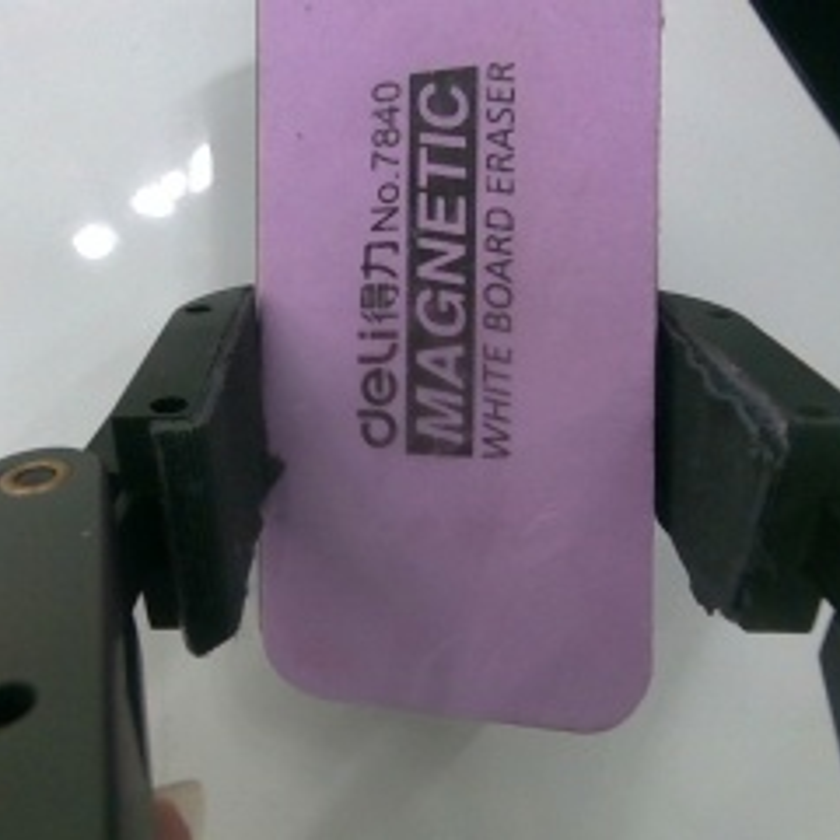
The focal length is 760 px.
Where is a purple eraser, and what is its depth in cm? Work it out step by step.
Location: (460, 113)
Edge pixels: (267, 365), (652, 365)
Size in the image = 652 - 267 = 385 px
Physical size ≈ 5.2 cm
Distance = focal length * physical size / size in the image = 760 * 5.2 / 385 = 10.3 cm
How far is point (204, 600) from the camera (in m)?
0.08
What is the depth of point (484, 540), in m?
0.10
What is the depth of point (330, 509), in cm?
10.6
